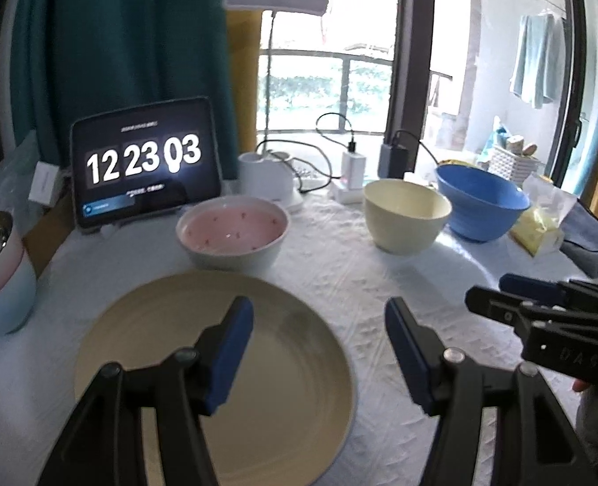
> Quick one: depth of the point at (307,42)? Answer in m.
About 1.560 meters
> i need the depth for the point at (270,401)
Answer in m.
About 0.170 meters
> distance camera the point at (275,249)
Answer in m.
About 0.258 meters
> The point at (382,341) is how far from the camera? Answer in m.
About 0.224 meters
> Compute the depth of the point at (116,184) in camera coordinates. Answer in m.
About 0.335 meters
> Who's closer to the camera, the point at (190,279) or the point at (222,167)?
The point at (190,279)
